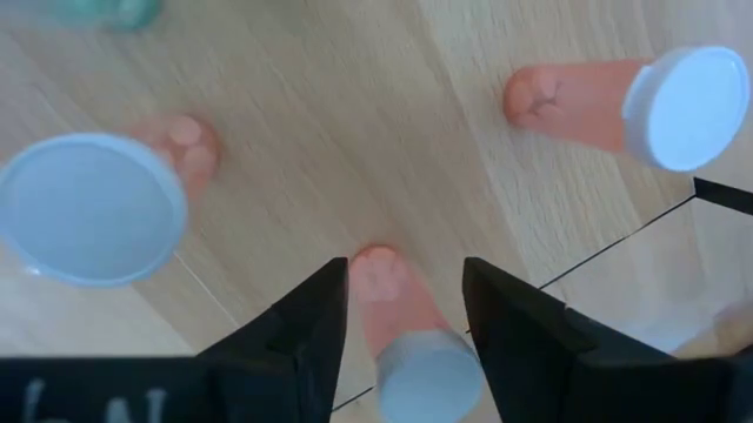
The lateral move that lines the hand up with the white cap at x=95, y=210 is 5 cm to the left.
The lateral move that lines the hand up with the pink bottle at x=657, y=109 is 5 cm to the right.
